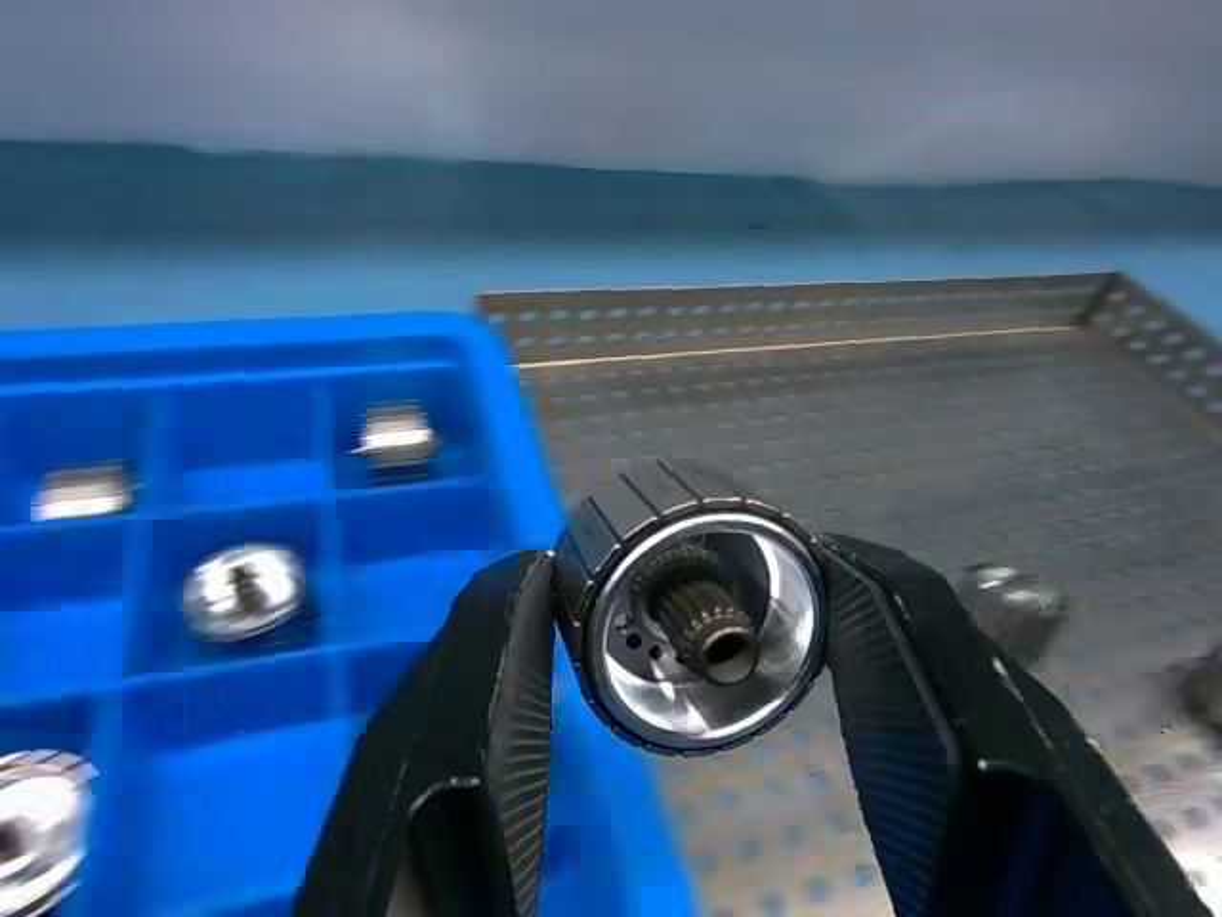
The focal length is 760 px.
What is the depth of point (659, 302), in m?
0.38
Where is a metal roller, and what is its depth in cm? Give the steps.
Position in the image: (690, 583)
Edge pixels: (675, 460), (706, 751)
Size in the image = √((706 − 675)² + (751 − 460)²) = 293 px
Real size ≈ 4.0 cm
Distance from the camera = focal length × real size / size in the image = 760 × 4.0 / 293 = 10.4 cm
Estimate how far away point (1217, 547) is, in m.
0.35
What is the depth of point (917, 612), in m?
0.08
